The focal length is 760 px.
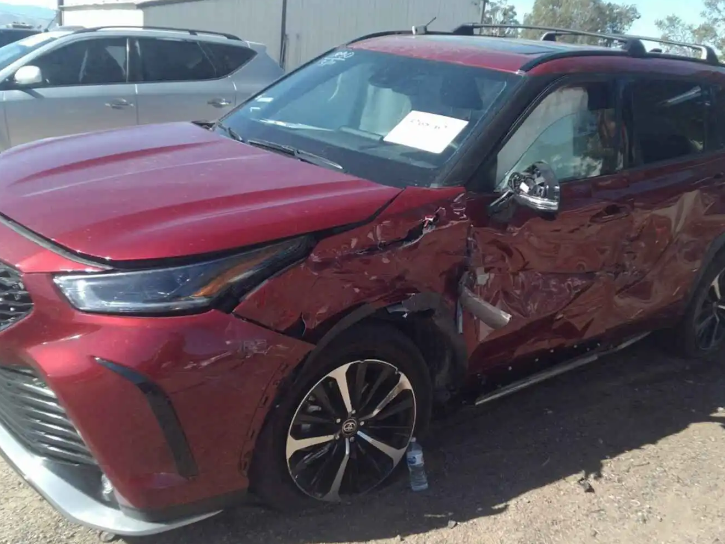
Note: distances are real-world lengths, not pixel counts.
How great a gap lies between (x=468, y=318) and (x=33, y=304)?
1.64 meters

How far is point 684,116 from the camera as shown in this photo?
13.9 ft

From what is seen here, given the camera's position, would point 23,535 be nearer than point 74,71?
Yes

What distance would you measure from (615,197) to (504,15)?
60.1 m

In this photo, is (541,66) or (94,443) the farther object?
(541,66)

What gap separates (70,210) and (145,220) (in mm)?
303

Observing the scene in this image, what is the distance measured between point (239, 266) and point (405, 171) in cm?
98

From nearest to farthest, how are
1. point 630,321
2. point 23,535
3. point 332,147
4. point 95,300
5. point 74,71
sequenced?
point 95,300
point 23,535
point 332,147
point 630,321
point 74,71

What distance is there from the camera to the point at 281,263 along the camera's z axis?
99.9 inches

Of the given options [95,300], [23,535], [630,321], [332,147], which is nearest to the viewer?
[95,300]

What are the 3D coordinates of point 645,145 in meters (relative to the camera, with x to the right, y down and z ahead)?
(1.47, -0.66, 3.96)

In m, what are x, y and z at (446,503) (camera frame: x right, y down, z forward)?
(0.36, 0.98, 3.16)

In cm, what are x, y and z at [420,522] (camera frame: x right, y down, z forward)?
(23, 101, 302)

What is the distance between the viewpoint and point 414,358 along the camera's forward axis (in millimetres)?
3006

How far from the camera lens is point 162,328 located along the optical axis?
7.60 feet

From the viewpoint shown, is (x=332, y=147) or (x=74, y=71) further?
(x=74, y=71)

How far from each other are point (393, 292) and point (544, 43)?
2095mm

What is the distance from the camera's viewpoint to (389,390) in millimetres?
2994

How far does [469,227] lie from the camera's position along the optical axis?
3.07m

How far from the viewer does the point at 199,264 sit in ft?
7.89

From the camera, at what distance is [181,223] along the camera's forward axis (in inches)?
98.0

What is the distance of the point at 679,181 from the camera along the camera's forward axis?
409cm

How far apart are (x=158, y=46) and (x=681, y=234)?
5.87 metres
